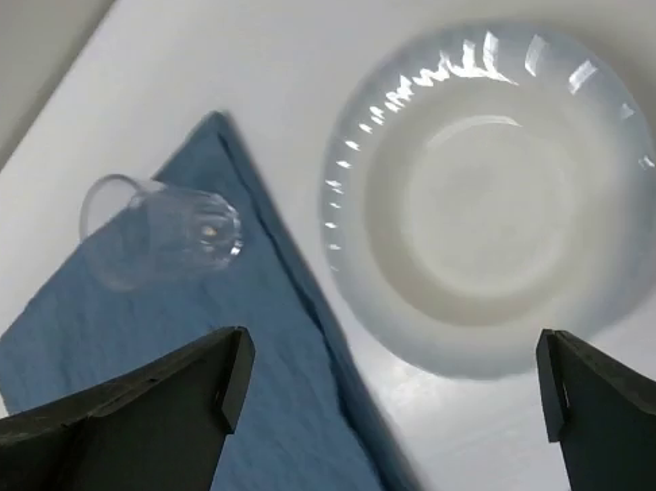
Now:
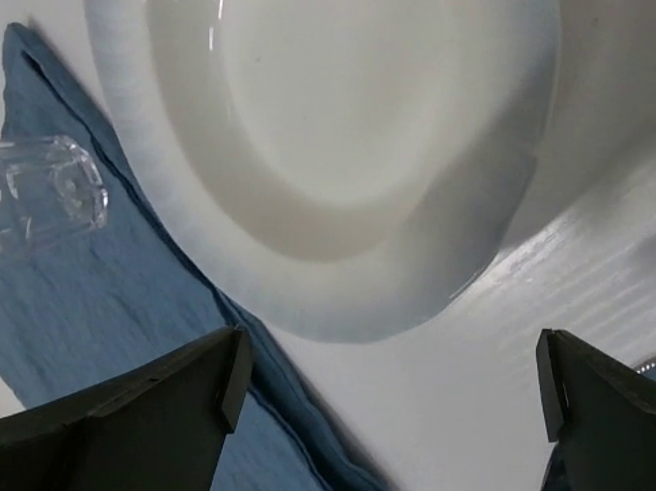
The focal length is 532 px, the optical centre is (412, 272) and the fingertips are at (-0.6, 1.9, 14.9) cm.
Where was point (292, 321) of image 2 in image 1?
[428, 361]
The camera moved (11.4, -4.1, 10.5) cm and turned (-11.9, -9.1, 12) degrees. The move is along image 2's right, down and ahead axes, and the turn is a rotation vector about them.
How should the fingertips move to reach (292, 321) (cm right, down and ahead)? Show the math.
In image 1: (428, 361)
Lens distortion: small
Without the rotation = (428, 361) rotated by (11.9, 9.1, -12) degrees = (520, 237)
Disparity in x = 520 - 292 = 228 px
Pixels from centre = 520 - 412 = 108 px
Depth = (focal length · move right - pixels from centre · move ahead) / disparity = (532 · 11.4 - 108 · 10.5) / 228 = (6064.8 - 1134) / 228 = 4930.8 / 228 = 21.6 cm
Right of the camera = (x - centre x) · depth / focal length = (292 - 412) · 21.6 / 532 = -4.9 cm
Down from the camera = (y - centre y) · depth / focal length = (321 - 272) · 21.6 / 532 = 2.0 cm
From the fingertips = (right, down, depth) - fingertips = (-4.9, 2.0, 21.6) - (-0.6, 1.9, 14.9) = (-4.3, 0.1, 6.7) cm
If I closed now, would that point be between the fingertips? no
